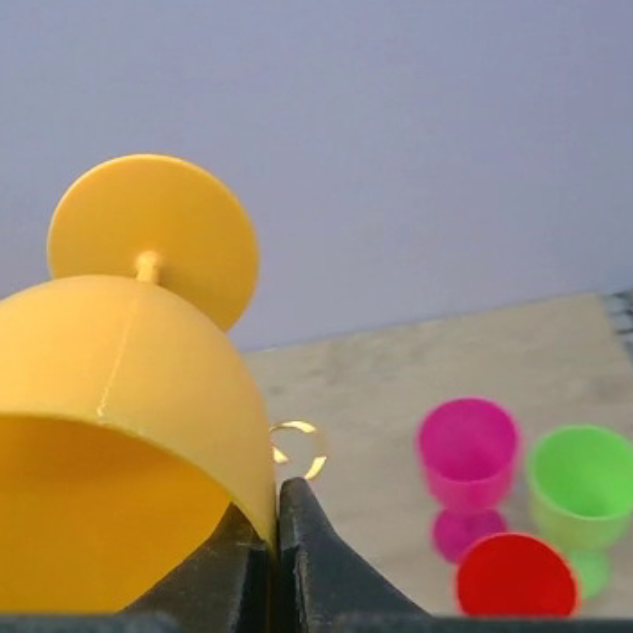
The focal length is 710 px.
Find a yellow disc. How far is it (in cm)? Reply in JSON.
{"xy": [151, 219], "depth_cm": 22.5}
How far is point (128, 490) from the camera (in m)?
0.172
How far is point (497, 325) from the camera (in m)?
0.846
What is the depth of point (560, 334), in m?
0.820
